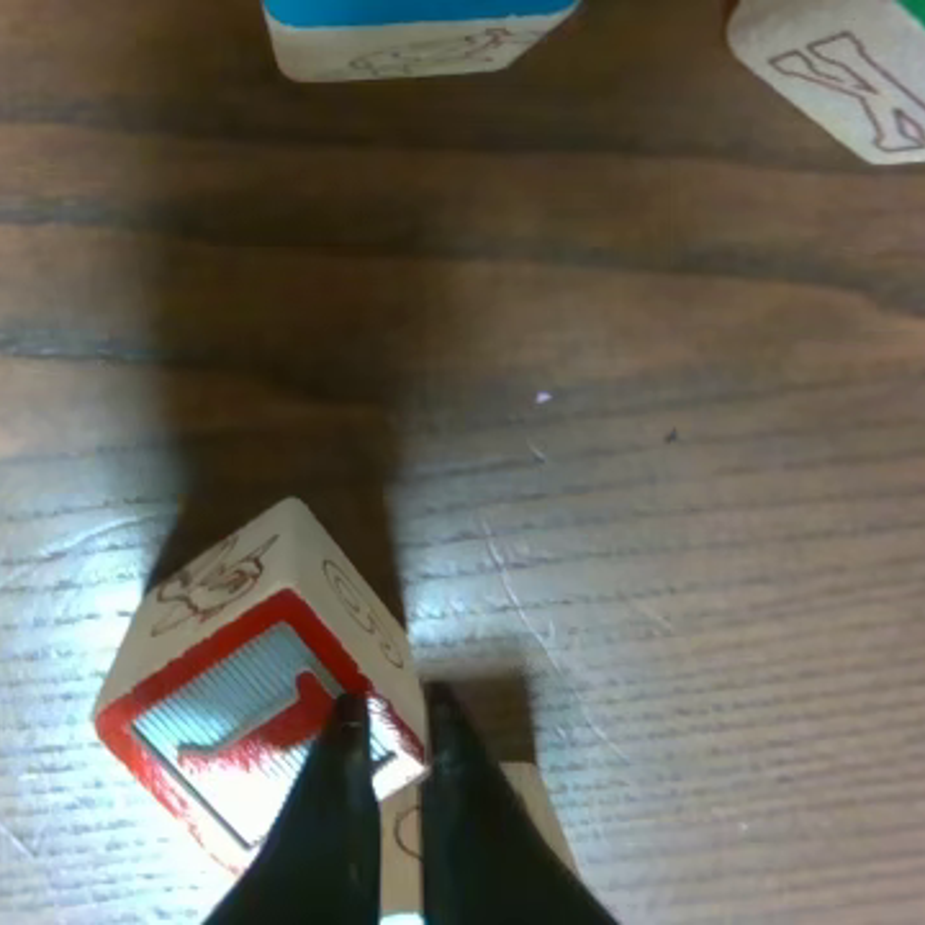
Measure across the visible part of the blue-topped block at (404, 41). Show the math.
True size: about 2.8 cm
Edge pixels: (273, 41), (535, 41)
Size in the image = 535 - 273 = 262 px
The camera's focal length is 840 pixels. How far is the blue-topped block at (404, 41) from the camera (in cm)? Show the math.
Distance from the camera = focal length * true size / size in the image = 840 * 2.8 / 262 = 9.0 cm
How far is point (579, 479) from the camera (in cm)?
12.2
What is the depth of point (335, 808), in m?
0.069
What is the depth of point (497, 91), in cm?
10.7
